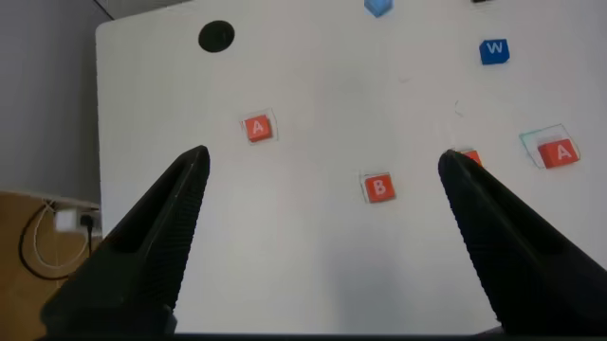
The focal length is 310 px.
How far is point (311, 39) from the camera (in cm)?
46.0
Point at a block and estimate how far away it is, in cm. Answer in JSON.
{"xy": [557, 152], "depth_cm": 37.2}
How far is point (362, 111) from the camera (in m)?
0.425
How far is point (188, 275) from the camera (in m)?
0.394
